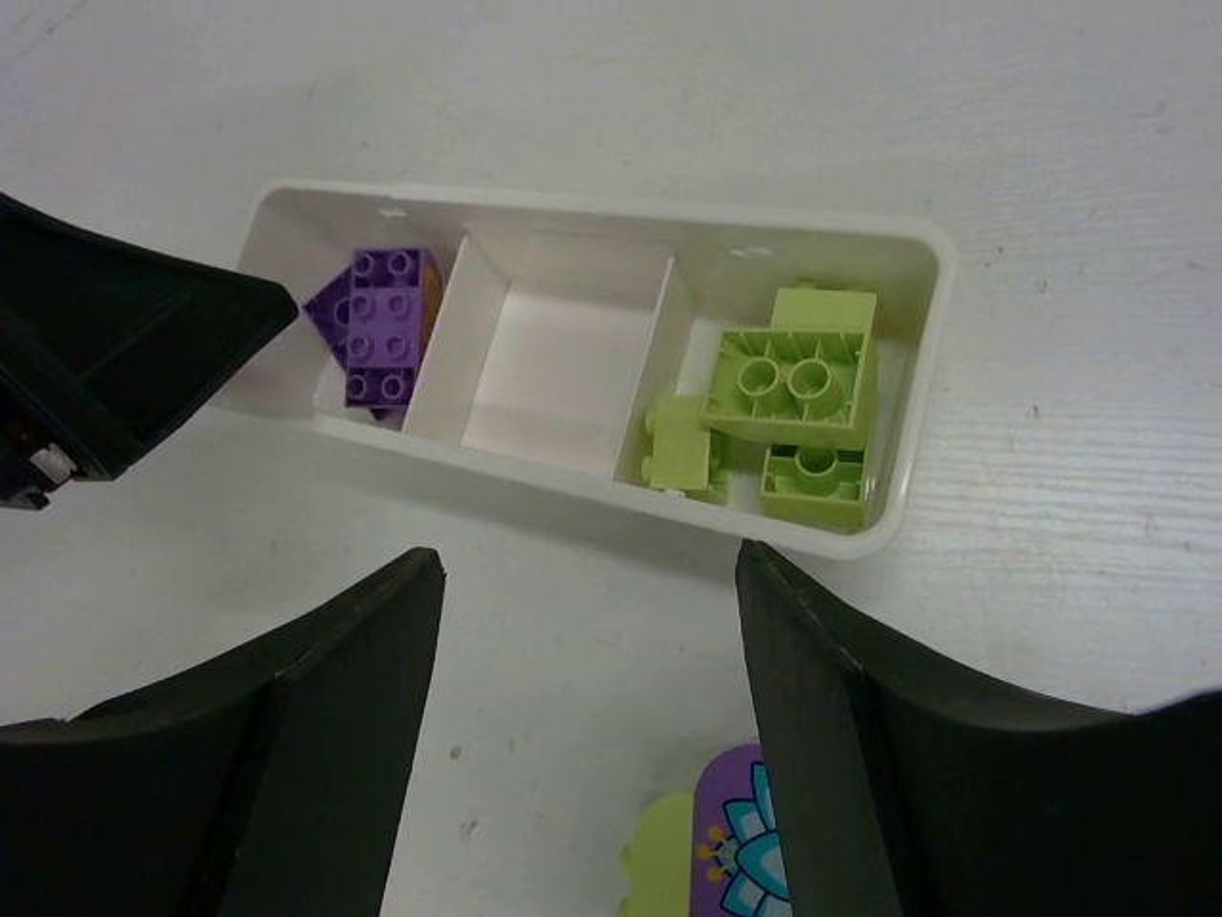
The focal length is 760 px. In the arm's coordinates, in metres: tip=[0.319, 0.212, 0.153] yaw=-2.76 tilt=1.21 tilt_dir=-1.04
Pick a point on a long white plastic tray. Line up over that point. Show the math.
Long white plastic tray: pixel (587, 306)
Spot straight below the gripper: (734, 621)
Gap right in the picture ~ -0.050 m
Gap up in the picture ~ 0.128 m
Picture right, in the arm's axes = (cos(yaw), sin(yaw)) = (cos(-2.76), sin(-2.76)) = (-0.928, -0.372)
Picture up, in the arm's axes = (-sin(yaw), cos(yaw)) = (0.372, -0.928)
Move = gap right * picture right + gap up * picture up = -0.050 * (-0.928, -0.372) + 0.128 * (0.372, -0.928) = (0.094, -0.100) m
Goal = tip + move = (0.319, 0.212) + (0.094, -0.100) = (0.413, 0.112) m
Distance to move = sqrt(0.094**2 + (-0.100)**2) = 0.137 m
Lined up already (within 0.02 m)? 0.137 >= 0.02, so no
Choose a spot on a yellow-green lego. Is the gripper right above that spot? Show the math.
Yellow-green lego: pixel (659, 851)
Spot straight below the gripper: (734, 621)
Gap right in the picture ~ -0.020 m
Gap up in the picture ~ -0.069 m
Picture right, in the arm's axes = (cos(yaw), sin(yaw)) = (cos(-2.76), sin(-2.76)) = (-0.928, -0.372)
Picture up, in the arm's axes = (-sin(yaw), cos(yaw)) = (0.372, -0.928)
Move = gap right * picture right + gap up * picture up = -0.020 * (-0.928, -0.372) + (-0.069) * (0.372, -0.928) = (-0.007, 0.071) m
Goal = tip + move = (0.319, 0.212) + (-0.007, 0.071) = (0.312, 0.283) m
Distance to move = sqrt((-0.007)**2 + 0.071**2) = 0.071 m
Lined up (within 0.02 m)? 0.071 >= 0.02, so no
